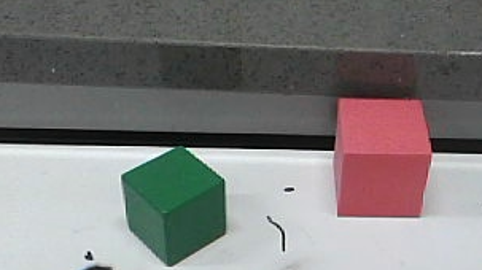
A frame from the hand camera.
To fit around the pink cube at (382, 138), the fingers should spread 6.4 centimeters.
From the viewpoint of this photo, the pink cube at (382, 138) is 52.0 centimeters away.
